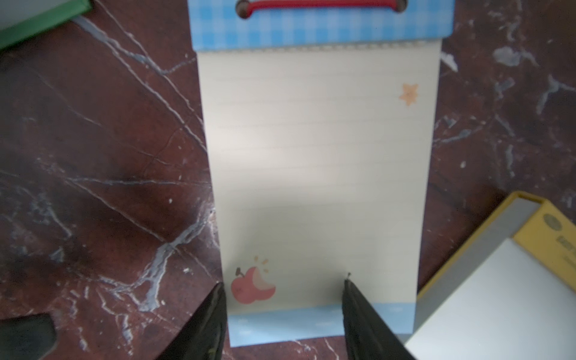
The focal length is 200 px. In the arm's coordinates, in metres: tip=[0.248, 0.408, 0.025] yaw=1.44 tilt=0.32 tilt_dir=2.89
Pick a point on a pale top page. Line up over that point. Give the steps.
Pale top page: pixel (319, 126)
Going straight down, the gripper lands at: (284, 291)
Offset right in the picture ≈ 0.013 m
Offset up in the picture ≈ 0.071 m
Picture right, in the arm's axes = (cos(yaw), sin(yaw)) = (cos(1.44), sin(1.44)) = (0.130, 0.991)
Picture up, in the arm's axes = (-sin(yaw), cos(yaw)) = (-0.991, 0.130)
Move = offset right * picture right + offset up * picture up = 0.013 * (0.130, 0.991) + 0.071 * (-0.991, 0.130) = (-0.069, 0.022) m
New position = tip + move = (0.248, 0.408) + (-0.069, 0.022) = (0.179, 0.430) m
Length of the move = sqrt((-0.069)^2 + 0.022^2) = 0.072 m
Lined up before the move (within 0.02 m)? 0.072 >= 0.02, so no
